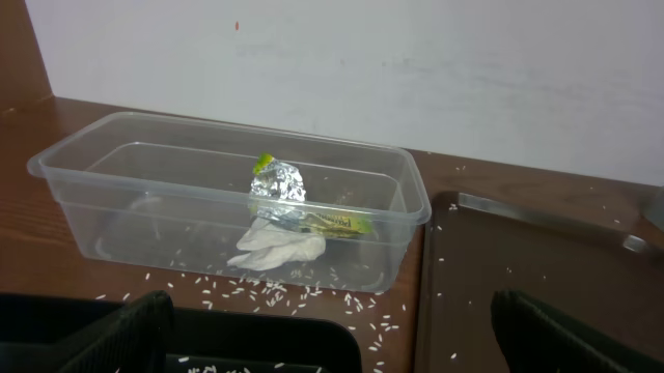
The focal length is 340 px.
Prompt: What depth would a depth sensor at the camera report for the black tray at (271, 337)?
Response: 23.2 centimeters, roughly.

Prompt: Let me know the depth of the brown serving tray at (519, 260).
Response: 38.3 centimeters, roughly.

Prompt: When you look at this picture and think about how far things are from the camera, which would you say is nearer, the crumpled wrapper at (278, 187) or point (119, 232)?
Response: It's point (119, 232).

